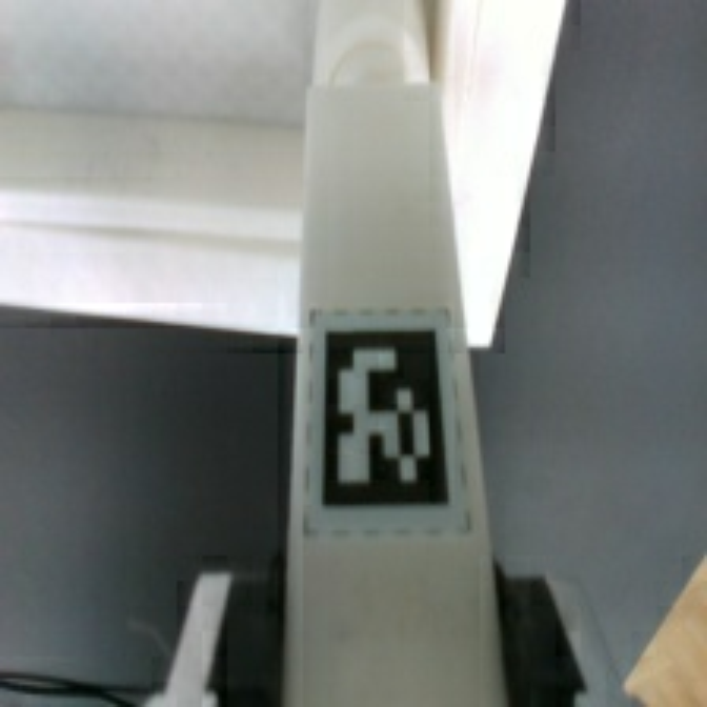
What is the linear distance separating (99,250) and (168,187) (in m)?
0.026

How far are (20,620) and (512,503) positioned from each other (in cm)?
31.9

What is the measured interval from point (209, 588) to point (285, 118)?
0.368 feet

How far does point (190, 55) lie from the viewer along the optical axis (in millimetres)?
161

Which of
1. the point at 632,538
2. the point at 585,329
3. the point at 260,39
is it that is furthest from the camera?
the point at 632,538

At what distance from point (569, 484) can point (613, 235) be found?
0.092 meters

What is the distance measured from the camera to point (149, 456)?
0.254 m

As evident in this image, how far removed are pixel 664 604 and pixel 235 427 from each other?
0.264 metres

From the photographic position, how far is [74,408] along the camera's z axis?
0.240m

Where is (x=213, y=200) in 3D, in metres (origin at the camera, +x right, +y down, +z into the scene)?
(-0.046, -0.026, 0.157)

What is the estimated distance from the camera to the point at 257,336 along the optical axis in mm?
216

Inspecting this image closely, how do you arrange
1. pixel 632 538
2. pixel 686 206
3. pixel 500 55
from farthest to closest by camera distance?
pixel 632 538 > pixel 686 206 > pixel 500 55

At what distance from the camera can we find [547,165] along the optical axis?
0.177 m

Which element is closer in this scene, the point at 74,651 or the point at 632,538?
the point at 632,538

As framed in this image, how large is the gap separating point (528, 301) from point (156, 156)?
5.64 inches

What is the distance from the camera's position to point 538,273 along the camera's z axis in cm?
19.7

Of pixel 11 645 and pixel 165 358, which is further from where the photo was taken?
pixel 11 645

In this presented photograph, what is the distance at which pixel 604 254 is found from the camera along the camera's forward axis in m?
0.192

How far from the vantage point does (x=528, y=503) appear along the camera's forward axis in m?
0.262

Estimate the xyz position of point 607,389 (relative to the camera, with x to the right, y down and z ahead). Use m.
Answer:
(0.112, 0.011, 0.225)

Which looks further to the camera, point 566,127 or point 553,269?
point 553,269

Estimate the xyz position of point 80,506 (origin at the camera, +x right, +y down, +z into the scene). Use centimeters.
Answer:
(-15.2, 4.9, 27.4)

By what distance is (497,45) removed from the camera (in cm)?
12.8
